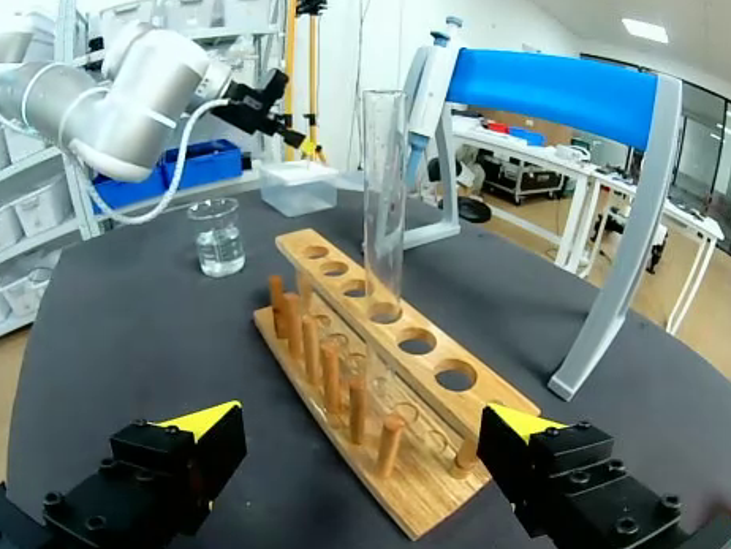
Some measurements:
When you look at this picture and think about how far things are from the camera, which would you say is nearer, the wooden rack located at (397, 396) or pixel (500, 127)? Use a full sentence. For the wooden rack located at (397, 396) versus pixel (500, 127), closer to the camera is the wooden rack located at (397, 396).
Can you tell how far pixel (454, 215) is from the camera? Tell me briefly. The distance between the lens and pixel (454, 215) is 48.9 cm.
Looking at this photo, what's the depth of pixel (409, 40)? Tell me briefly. The camera is separated from pixel (409, 40) by 238.7 cm.
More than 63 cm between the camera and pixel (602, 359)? no
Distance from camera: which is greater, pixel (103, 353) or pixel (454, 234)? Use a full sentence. Between pixel (103, 353) and pixel (454, 234), the one lying at greater depth is pixel (454, 234).
